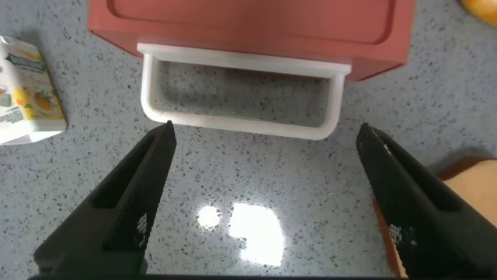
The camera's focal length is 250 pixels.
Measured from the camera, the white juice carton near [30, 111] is 7.8 inches away.
